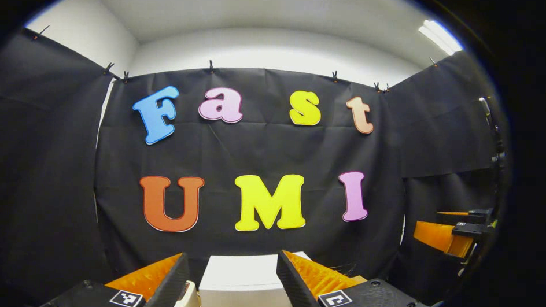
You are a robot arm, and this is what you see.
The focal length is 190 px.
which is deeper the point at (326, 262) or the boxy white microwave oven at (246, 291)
the point at (326, 262)
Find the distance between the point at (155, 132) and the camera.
0.738 m
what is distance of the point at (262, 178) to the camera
0.820 m
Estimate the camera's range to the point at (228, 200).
0.759 m
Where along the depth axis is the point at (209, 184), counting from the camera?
0.756 m
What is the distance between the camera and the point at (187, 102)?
0.825 m
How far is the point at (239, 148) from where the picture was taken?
0.831 m
